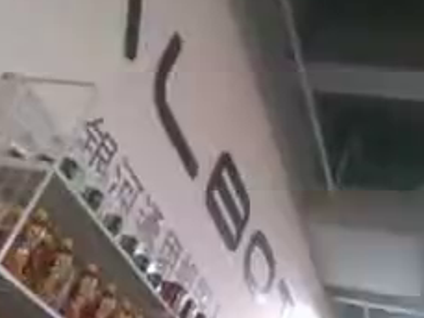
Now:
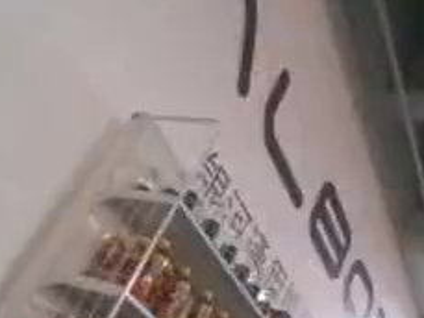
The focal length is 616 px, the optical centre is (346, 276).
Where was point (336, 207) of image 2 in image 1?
[233, 178]
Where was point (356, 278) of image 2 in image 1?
[256, 249]
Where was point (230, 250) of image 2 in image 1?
[115, 221]
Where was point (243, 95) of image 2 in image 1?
[130, 59]
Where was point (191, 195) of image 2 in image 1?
[70, 162]
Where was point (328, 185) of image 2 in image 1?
[225, 155]
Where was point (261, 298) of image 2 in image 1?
[152, 270]
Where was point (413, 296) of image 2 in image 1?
[316, 267]
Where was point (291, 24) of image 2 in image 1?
out of view
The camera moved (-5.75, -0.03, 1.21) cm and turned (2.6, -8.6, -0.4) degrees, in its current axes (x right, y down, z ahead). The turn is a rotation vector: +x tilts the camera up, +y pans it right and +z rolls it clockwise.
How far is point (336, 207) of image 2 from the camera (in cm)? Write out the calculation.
Match in image 1: (233, 178)
Lens distortion: small
Corrected for the turn = (233, 178) rotated by (-2.6, 8.6, 0.4) degrees = (328, 207)
Parallax in x = 328 - 336 = -8 px, too small to triangulate
Estimated depth: about 389.0 cm
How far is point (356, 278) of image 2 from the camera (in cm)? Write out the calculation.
Match in image 1: (256, 249)
Lens distortion: small
Corrected for the turn = (256, 249) rotated by (-2.6, 8.6, 0.4) degrees = (349, 277)
Parallax in x = 349 - 356 = -7 px, too small to triangulate
Estimated depth: about 436.5 cm
